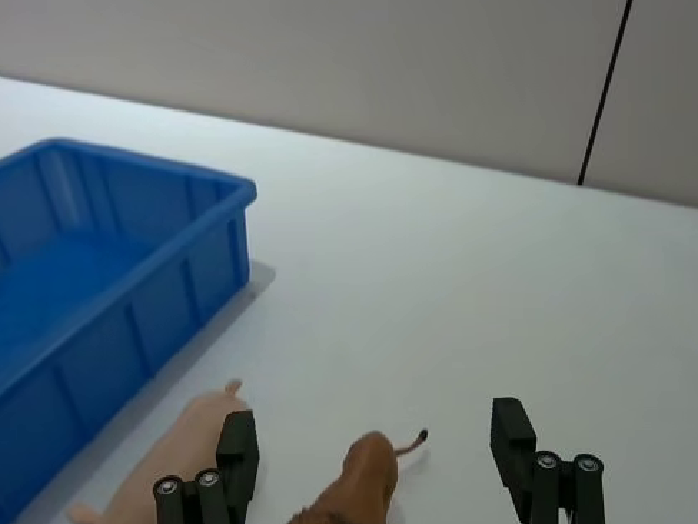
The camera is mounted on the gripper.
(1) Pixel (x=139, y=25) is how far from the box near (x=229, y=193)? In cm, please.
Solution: 36.4 cm
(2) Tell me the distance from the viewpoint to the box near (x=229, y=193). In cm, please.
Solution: 36.5 cm
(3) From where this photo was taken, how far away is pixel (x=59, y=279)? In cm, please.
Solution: 38.4 cm
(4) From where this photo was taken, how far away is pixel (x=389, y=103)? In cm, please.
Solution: 55.8 cm
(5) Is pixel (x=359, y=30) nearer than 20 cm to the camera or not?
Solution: No
